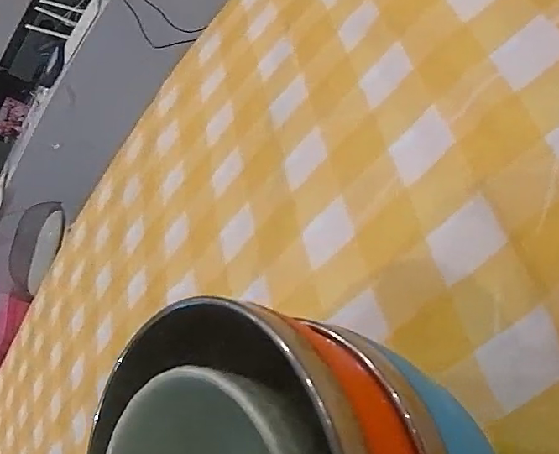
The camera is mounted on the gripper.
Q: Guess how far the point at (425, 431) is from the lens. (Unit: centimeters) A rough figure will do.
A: It's roughly 11 cm from the lens.
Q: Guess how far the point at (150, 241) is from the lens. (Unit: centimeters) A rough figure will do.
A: It's roughly 48 cm from the lens.
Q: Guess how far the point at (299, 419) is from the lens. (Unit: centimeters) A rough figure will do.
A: It's roughly 12 cm from the lens.
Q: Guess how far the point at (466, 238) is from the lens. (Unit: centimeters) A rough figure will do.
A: It's roughly 23 cm from the lens.
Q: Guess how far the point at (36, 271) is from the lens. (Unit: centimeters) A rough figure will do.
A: It's roughly 161 cm from the lens.
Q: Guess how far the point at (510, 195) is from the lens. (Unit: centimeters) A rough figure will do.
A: It's roughly 22 cm from the lens.
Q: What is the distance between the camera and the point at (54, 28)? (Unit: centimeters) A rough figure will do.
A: That's 182 cm.
